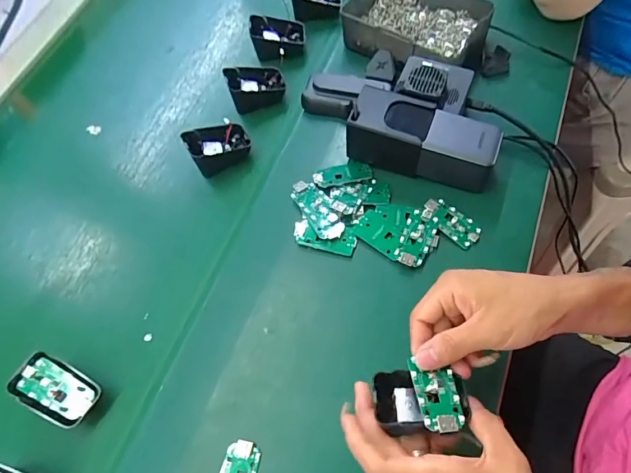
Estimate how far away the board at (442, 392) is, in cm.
30.7
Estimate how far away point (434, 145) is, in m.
0.424
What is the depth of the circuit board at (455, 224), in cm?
44.2
